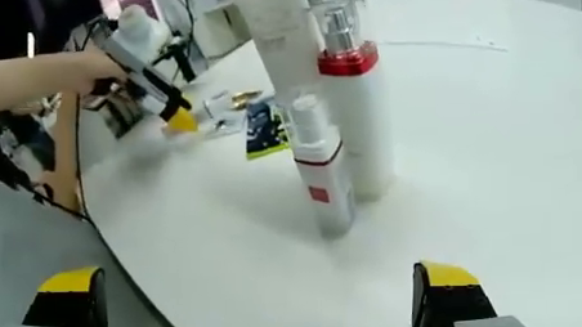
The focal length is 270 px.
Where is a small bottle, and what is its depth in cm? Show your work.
Position in the image: (316, 142)
Edges: (300, 172), (344, 157)
Size in pixels = sqrt((344 - 300)^2 + (172 - 157)^2) = 46 px
True size: about 3.1 cm
Depth = focal length * true size / size in pixels = 270 * 3.1 / 46 = 18.2 cm
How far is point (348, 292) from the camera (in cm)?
17.2
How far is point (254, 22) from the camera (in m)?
0.198
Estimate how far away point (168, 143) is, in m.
0.477
